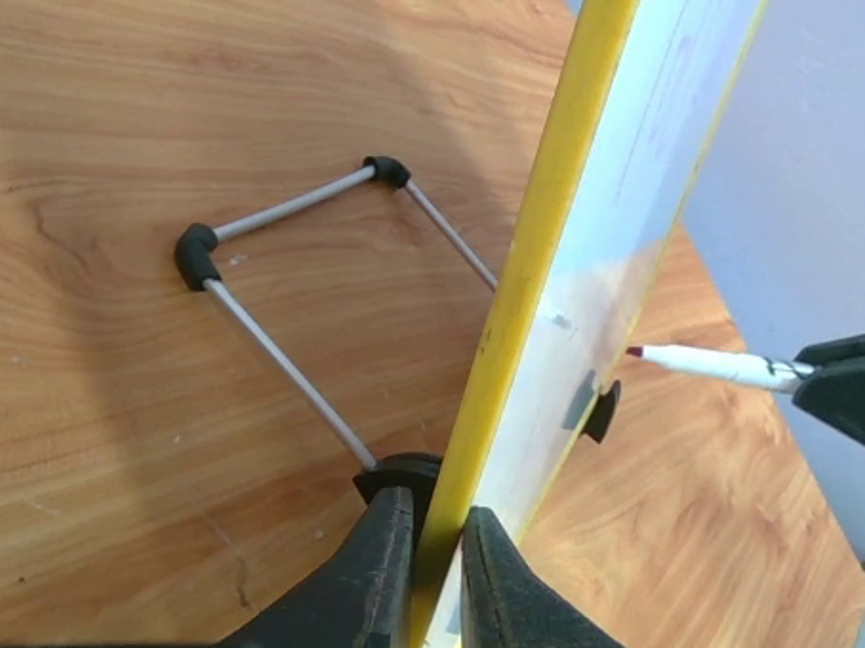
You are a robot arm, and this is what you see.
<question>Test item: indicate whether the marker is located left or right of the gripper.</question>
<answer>To reach the marker, the hand has to go right.</answer>
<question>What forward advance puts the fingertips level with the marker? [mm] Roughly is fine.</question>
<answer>To be level with the marker, the gripper must still advance 91 mm.</answer>
